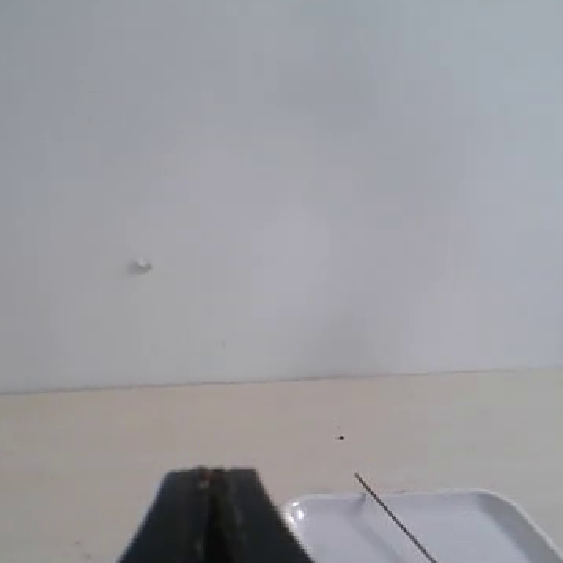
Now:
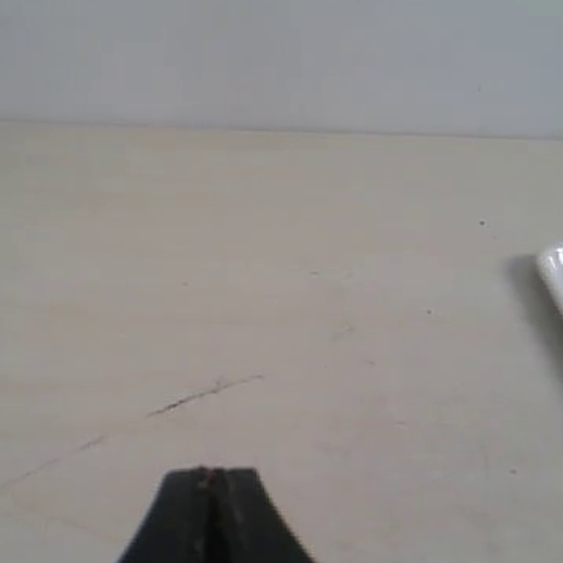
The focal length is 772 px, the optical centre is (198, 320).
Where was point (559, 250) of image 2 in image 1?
[294, 505]
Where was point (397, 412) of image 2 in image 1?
out of view
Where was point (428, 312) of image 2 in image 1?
out of view
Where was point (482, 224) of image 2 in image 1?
hidden
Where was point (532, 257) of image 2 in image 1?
hidden
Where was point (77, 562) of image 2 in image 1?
out of view
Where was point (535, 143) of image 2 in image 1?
[271, 385]
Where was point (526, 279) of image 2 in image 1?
hidden
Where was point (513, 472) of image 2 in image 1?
out of view
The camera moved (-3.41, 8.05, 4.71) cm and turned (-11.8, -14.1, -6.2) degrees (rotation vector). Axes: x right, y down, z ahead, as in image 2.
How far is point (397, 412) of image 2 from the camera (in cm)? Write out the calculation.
Same point in image 1: out of view, so can't triangulate
Depth ~ 39.3 cm
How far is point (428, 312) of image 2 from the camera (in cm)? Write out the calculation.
Same point in image 1: out of view, so can't triangulate
Depth ~ 46.7 cm
